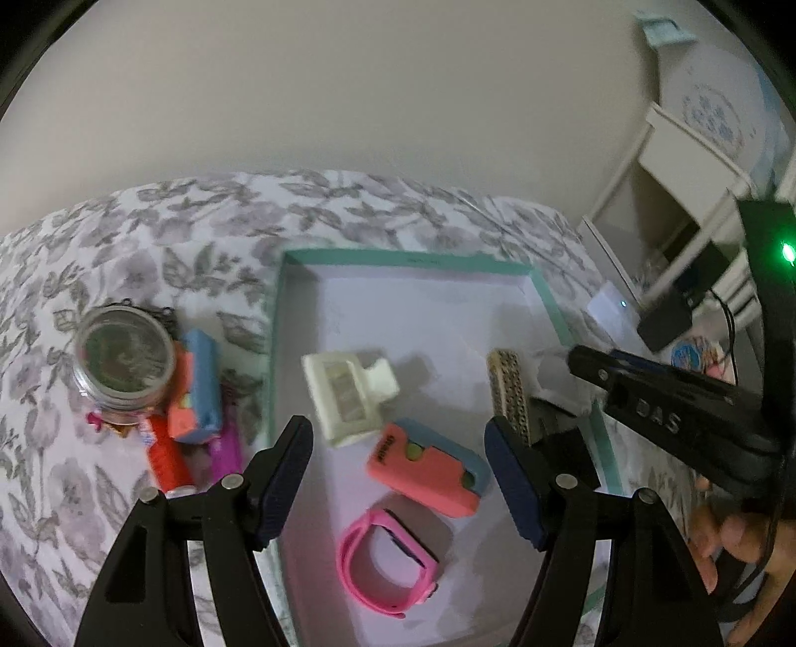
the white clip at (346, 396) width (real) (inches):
2
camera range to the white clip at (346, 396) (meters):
0.17
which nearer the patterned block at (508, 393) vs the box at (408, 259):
patterned block
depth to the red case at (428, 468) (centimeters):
16
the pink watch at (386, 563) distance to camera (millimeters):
144
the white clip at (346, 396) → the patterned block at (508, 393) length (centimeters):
11
